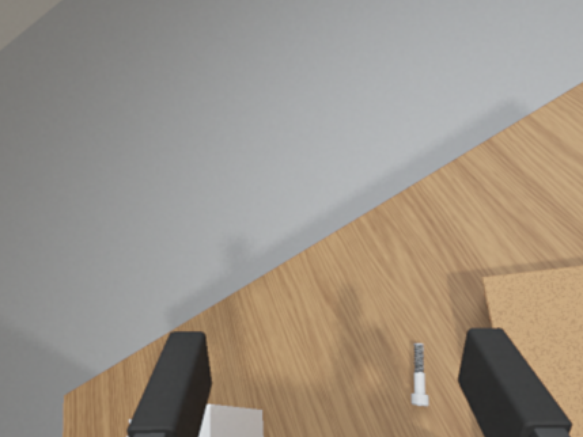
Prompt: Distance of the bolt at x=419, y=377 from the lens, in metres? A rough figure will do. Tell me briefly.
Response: 0.2 metres.

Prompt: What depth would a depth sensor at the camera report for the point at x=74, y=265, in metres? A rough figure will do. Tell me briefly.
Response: 1.7 metres from the camera.

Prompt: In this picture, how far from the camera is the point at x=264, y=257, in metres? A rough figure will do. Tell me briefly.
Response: Its depth is about 1.3 metres.

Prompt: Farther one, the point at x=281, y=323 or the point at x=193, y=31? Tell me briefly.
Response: The point at x=193, y=31 is further.

